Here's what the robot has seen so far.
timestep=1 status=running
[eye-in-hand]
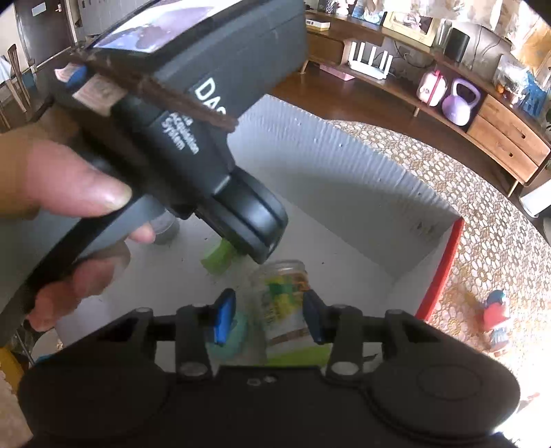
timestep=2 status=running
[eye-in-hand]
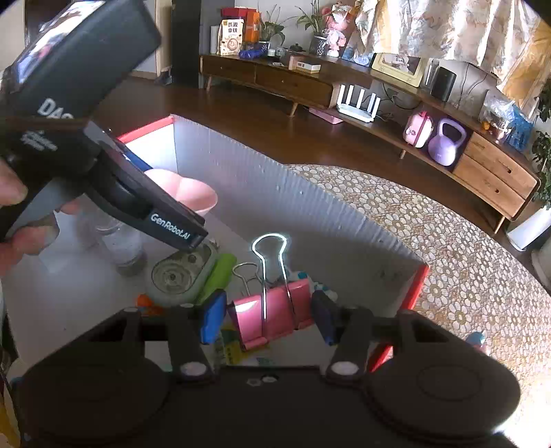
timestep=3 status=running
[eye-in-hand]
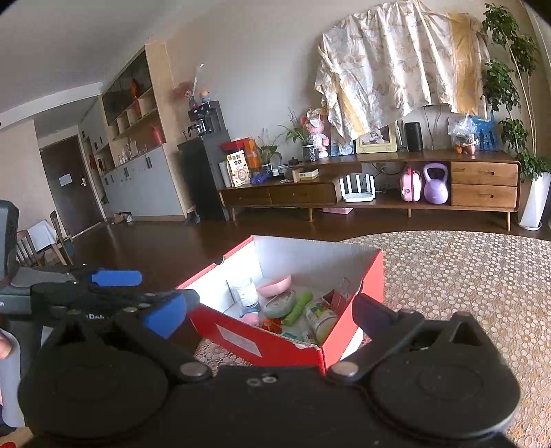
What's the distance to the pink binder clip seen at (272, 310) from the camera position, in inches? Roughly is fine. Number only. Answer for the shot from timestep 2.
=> 5
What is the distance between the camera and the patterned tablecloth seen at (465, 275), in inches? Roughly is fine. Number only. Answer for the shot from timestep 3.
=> 15
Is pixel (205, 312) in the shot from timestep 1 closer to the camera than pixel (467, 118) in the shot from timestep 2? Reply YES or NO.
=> YES
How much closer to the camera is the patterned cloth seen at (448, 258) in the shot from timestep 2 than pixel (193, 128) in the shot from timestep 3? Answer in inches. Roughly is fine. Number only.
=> 87
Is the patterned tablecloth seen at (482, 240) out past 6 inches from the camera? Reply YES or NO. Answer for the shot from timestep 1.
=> YES
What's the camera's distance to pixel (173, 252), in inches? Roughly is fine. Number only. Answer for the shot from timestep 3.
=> 90
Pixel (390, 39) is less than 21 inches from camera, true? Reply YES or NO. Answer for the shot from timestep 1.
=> NO
